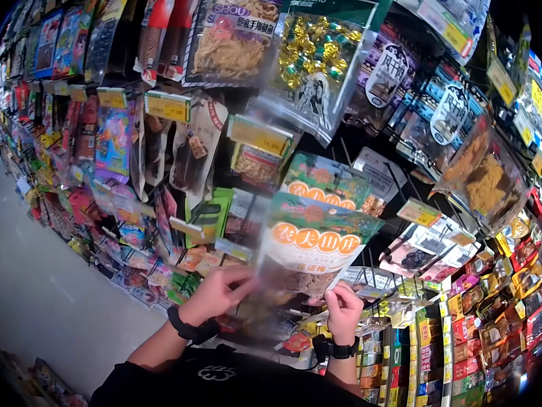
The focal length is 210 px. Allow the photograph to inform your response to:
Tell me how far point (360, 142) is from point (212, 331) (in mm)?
554

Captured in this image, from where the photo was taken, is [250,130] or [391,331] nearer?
[250,130]

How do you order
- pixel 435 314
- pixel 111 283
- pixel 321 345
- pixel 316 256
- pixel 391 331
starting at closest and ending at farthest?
pixel 316 256 < pixel 321 345 < pixel 435 314 < pixel 391 331 < pixel 111 283

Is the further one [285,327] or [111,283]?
[111,283]

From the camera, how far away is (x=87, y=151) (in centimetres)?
43.8

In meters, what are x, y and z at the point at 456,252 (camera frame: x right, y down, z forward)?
(0.547, 0.148, 0.417)

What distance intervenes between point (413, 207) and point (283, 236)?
0.221 meters

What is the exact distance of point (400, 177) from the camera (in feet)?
1.575

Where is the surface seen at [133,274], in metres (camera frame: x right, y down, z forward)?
(-0.917, 0.480, 1.111)

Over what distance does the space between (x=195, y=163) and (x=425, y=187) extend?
56.1 cm

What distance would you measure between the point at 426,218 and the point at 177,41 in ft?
1.770

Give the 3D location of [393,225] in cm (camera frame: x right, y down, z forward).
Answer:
(44.9, 8.3, 66.6)

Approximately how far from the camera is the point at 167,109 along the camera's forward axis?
0.861 ft

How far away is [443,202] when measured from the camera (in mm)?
418

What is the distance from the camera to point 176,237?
2.018ft

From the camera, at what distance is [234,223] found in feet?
2.408

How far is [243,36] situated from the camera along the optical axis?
265 millimetres

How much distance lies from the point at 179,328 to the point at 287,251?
9.83 inches

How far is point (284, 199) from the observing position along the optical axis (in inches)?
10.01

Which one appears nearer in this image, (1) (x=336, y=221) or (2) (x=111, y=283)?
(1) (x=336, y=221)

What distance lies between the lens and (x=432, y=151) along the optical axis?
28.8 centimetres

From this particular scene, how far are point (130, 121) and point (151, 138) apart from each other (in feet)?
0.253

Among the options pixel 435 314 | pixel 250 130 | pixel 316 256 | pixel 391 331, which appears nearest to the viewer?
pixel 250 130
